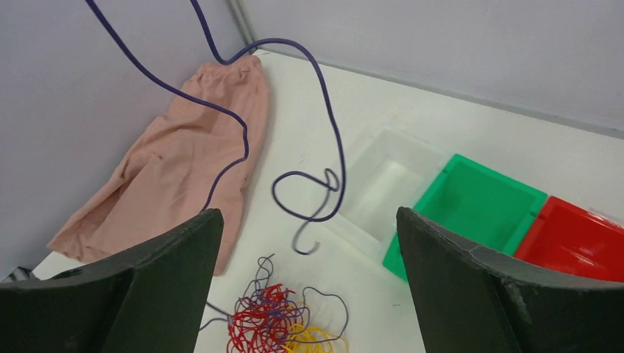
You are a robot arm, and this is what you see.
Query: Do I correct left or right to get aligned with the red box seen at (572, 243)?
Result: Right
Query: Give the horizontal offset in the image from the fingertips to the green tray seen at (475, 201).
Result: Right 24.5 cm
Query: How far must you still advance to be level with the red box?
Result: Roughly 10.4 cm
